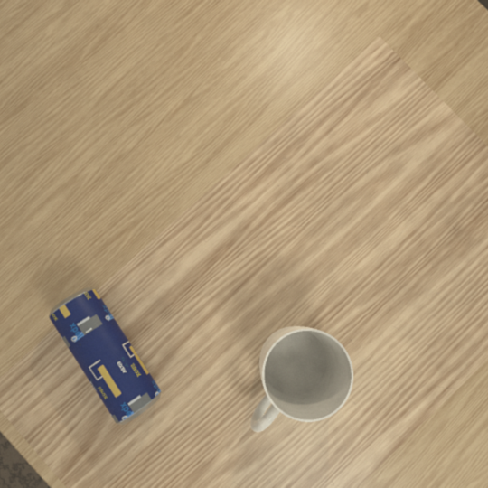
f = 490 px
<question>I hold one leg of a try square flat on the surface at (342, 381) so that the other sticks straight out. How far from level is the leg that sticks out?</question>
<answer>about 2°</answer>
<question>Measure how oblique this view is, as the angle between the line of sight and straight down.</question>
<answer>about 6°</answer>
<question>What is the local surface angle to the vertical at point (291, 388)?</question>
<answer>about 90°</answer>
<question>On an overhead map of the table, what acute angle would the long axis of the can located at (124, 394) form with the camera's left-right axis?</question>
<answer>about 56°</answer>
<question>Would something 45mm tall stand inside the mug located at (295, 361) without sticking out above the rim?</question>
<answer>yes</answer>
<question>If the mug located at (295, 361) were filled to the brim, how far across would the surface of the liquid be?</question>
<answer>about 78mm</answer>
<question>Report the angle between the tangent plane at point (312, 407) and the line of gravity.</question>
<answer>about 3°</answer>
